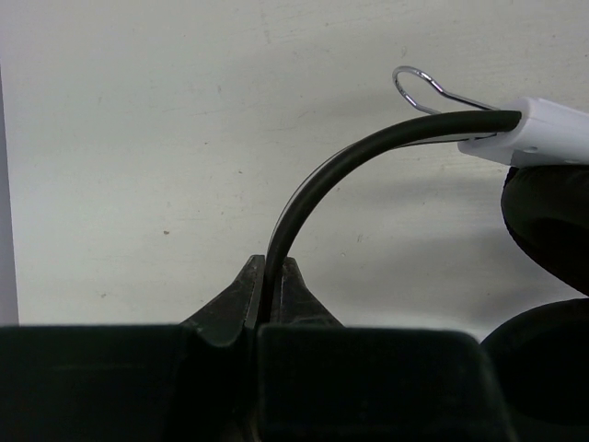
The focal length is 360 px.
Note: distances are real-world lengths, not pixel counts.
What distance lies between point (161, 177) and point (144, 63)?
0.395 ft

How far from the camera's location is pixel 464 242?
0.901 ft

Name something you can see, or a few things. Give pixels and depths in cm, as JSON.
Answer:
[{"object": "thin headband", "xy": [368, 153], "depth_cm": 12.2}, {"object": "white ear cup", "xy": [553, 129], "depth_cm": 12.3}]

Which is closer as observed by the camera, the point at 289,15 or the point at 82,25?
the point at 289,15

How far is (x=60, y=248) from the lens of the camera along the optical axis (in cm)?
43.8

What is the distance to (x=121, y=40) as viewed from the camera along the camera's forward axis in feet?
1.252

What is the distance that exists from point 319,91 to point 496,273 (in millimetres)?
202

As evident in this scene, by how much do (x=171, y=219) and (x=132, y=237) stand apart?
0.057 meters

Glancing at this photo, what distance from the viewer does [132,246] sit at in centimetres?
39.5

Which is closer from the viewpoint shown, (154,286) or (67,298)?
(154,286)

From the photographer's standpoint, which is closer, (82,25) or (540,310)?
(540,310)

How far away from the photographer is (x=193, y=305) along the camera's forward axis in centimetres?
37.0

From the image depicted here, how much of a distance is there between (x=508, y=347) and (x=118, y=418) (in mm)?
197

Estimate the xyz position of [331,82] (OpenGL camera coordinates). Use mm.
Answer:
(37, 120, -304)

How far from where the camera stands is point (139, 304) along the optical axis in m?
0.397

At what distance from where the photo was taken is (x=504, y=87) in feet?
0.847

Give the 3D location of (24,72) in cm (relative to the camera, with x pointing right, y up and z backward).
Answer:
(-32.4, 18.7, -43.9)

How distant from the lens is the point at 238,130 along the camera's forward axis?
1.109ft
